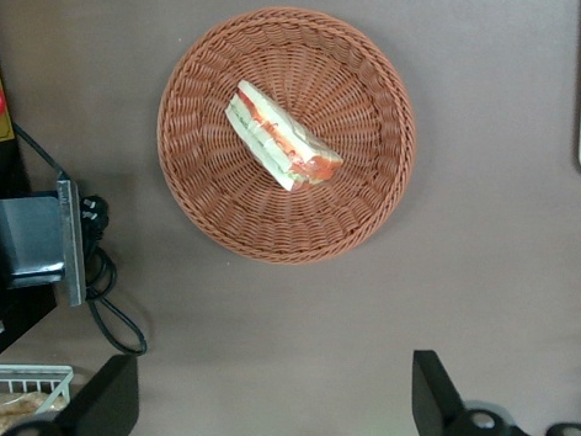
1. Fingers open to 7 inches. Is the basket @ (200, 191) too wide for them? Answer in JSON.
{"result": true}
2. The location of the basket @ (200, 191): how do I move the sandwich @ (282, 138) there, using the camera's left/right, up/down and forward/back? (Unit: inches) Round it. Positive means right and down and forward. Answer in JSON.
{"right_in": -4, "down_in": 2, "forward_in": 3}
